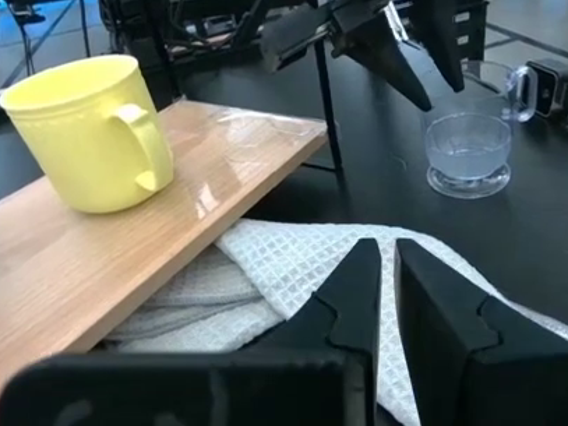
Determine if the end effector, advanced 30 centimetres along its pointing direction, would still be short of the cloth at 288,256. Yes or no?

No.

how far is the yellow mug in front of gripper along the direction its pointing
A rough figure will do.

~16 centimetres.

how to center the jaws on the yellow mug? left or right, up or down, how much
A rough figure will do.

Left by 16 centimetres and up by 1 centimetre.

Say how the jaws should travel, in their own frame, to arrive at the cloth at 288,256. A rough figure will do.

You'd move 5 centimetres to the left, 9 centimetres down and 16 centimetres forward.

